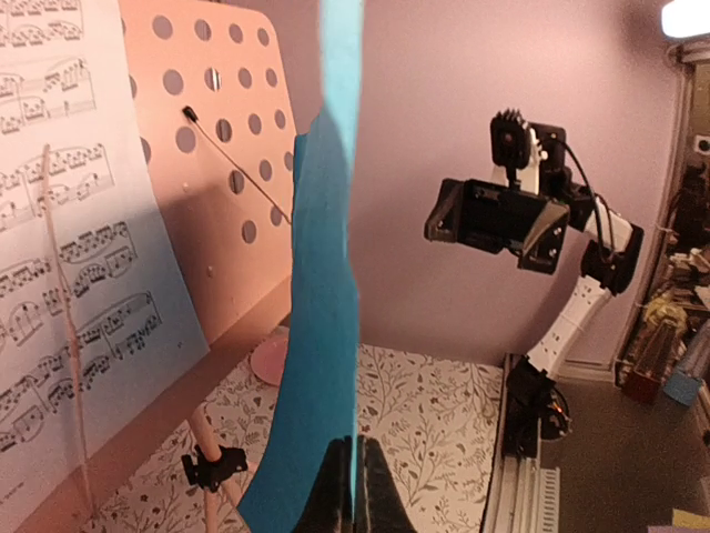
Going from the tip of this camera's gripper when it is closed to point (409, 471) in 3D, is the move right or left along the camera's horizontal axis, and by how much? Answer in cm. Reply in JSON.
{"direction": "right", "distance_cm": 10.4}

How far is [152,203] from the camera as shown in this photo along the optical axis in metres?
0.213

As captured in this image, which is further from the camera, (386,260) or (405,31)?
(386,260)

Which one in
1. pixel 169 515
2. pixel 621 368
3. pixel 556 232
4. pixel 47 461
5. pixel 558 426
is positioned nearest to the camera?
pixel 47 461

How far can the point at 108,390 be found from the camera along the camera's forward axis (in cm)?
17.8

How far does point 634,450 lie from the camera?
1.807 ft

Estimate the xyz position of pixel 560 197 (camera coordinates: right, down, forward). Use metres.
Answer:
(0.255, -0.079, 0.410)

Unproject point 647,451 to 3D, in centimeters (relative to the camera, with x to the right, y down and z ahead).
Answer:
(59.9, 38.4, 53.8)

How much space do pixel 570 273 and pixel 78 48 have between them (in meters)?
0.870

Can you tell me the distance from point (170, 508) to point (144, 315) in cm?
54.9

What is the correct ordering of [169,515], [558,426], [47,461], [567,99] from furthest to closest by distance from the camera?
[558,426]
[567,99]
[169,515]
[47,461]

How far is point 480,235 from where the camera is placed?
365 millimetres

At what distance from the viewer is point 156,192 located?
0.216m

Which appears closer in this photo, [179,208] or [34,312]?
[34,312]

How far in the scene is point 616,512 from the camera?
0.444 metres

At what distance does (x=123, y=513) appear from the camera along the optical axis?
493 millimetres

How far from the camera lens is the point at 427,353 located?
37.17 inches

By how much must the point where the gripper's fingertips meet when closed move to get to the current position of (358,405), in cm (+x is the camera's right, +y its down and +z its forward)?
(1.4, 25.3, 67.0)

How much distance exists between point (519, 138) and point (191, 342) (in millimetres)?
312

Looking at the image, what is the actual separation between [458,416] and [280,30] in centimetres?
92.6

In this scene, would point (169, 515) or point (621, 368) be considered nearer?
point (169, 515)

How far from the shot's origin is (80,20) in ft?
0.481

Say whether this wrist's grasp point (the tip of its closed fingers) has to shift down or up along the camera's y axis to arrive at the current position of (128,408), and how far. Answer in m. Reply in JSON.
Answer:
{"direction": "down", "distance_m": 0.036}

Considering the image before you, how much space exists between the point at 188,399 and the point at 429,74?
70.1 centimetres

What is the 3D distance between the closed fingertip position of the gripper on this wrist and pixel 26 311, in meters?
0.167

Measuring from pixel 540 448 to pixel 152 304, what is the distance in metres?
0.713

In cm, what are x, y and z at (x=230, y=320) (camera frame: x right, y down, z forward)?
(-9.5, 4.5, 28.2)
